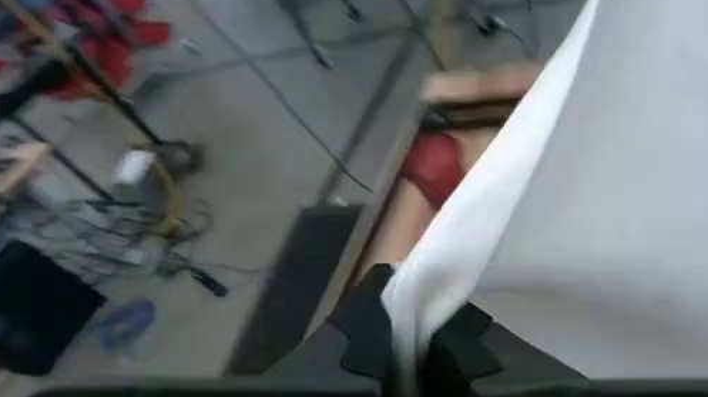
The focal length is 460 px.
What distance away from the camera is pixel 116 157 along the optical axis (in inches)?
130.91

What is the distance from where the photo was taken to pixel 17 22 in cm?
247.4

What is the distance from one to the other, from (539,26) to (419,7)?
0.987 meters

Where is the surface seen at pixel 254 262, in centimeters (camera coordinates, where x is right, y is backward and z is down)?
(-46.0, -212.4, 29.6)

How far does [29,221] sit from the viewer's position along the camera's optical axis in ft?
8.256

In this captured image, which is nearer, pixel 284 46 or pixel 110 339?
pixel 110 339

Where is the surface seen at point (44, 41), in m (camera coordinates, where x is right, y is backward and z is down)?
(-1.719, -2.550, -0.870)

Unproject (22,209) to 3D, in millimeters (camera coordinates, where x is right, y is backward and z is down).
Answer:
(-1805, -2482, 63)

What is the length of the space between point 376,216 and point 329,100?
7.280 feet

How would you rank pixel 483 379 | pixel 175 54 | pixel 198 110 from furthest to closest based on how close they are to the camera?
pixel 175 54, pixel 198 110, pixel 483 379

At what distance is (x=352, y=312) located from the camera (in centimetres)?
7.8

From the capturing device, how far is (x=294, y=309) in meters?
1.006

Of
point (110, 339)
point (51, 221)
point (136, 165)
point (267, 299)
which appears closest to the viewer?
point (267, 299)

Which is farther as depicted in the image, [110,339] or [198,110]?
[198,110]

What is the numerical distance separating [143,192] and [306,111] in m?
1.171

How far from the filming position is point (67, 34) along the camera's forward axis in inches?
103.55

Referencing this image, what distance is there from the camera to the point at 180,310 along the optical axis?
213.3 centimetres

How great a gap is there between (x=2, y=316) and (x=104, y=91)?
137.9 centimetres

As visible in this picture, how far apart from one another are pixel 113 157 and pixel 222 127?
2.798ft

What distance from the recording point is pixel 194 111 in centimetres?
364.0

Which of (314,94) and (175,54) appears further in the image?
(175,54)

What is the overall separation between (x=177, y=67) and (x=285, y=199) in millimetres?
2775

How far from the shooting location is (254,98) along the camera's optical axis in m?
3.368
